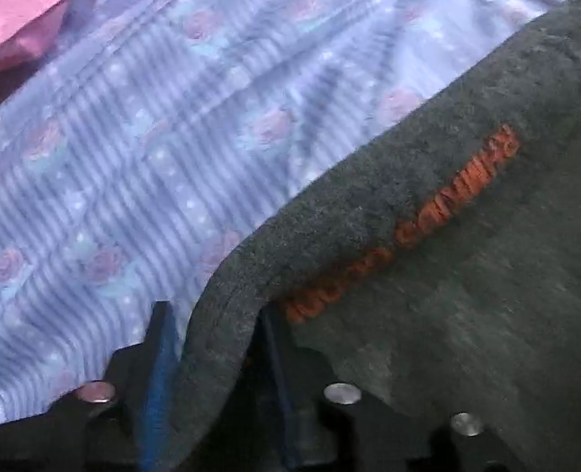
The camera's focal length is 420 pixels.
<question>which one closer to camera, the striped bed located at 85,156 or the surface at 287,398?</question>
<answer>the surface at 287,398</answer>
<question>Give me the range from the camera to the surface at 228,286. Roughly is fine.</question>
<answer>approx. 12 centimeters</answer>
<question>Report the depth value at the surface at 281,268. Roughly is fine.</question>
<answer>approx. 12 centimeters</answer>
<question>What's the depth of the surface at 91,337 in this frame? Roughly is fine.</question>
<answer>approx. 17 centimeters</answer>
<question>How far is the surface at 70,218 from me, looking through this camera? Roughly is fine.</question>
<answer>approx. 18 centimeters</answer>
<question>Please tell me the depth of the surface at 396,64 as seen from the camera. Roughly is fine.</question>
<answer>approx. 19 centimeters</answer>
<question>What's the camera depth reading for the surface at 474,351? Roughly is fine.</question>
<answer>approx. 11 centimeters</answer>
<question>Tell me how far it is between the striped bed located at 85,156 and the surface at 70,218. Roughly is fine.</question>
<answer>approx. 3 centimeters</answer>
